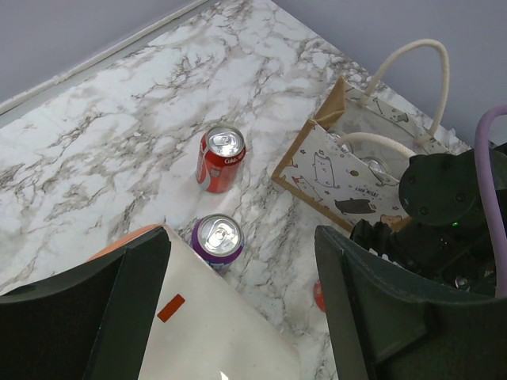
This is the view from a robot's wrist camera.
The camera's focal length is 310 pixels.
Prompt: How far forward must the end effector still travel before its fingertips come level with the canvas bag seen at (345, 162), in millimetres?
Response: 227 mm

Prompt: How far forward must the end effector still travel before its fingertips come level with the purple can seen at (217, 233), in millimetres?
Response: 120 mm

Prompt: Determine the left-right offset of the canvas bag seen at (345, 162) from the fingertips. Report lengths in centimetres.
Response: 13.3 cm right

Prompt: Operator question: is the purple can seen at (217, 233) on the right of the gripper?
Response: No

